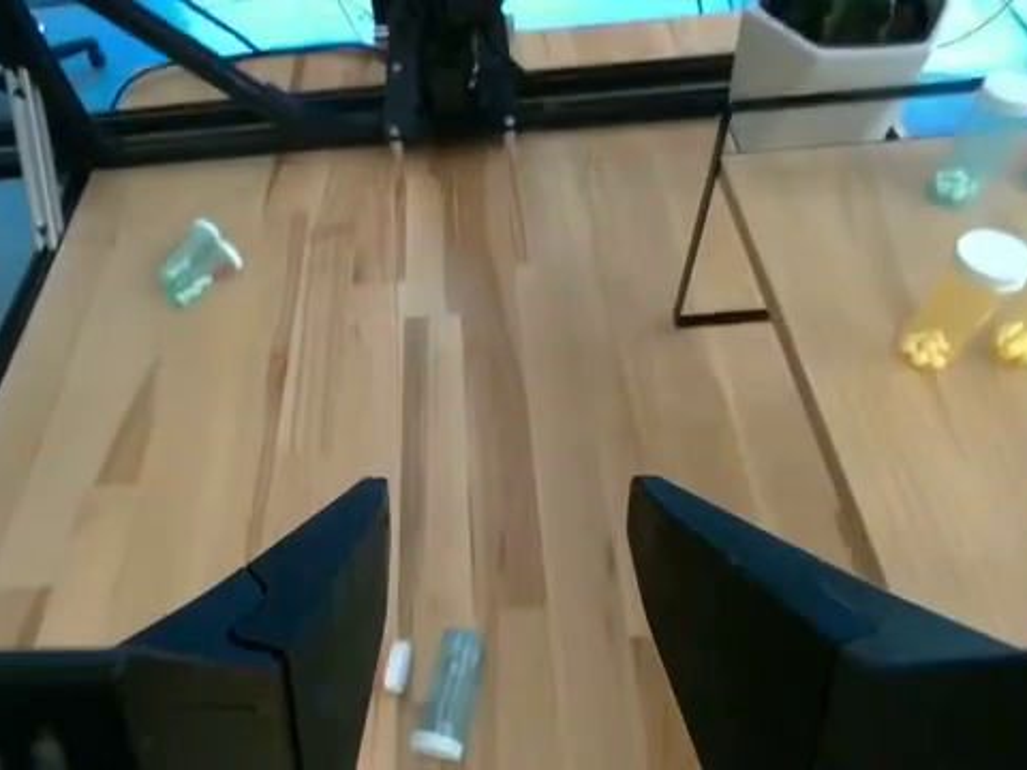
how big is the yellow bottle at x=985, y=276 lengthwise
(in millimetres) -> 63 mm.
Find the distance between the yellow bottle at x=985, y=276 and the camera. (in millimetres) -> 256 mm.
